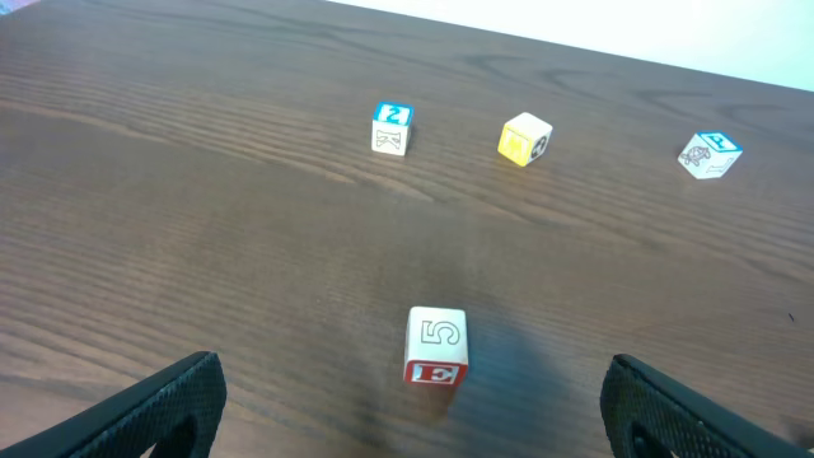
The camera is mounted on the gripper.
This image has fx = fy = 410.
To bring the yellow block at pixel (515, 145) horizontally closer to the cube at pixel (710, 153), is moving it leftward in the image the wrong way? Return JSON.

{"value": "yes"}

Shifting my gaze from the yellow block at pixel (515, 145) to the cube at pixel (710, 153) in this shot, do my eyes move right or left? Return JSON.

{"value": "right"}

